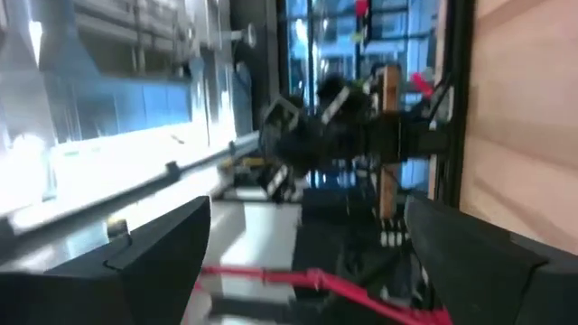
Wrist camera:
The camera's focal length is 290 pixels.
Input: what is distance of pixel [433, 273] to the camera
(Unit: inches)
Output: 4 in
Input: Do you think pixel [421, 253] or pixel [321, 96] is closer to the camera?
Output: pixel [421, 253]
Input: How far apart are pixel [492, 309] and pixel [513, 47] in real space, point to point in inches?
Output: 15 in
